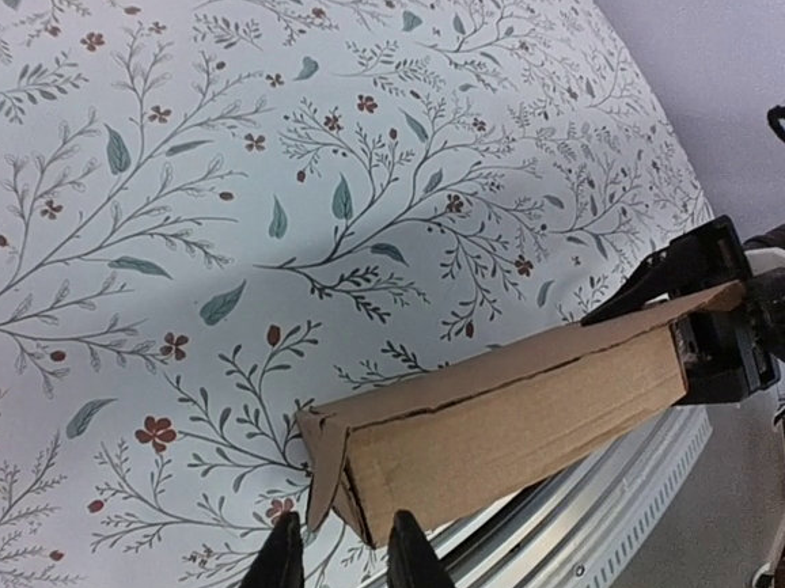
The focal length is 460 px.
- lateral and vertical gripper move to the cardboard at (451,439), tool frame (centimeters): 3.8 to the right, 2.9 down
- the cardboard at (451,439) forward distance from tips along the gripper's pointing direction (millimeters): 62
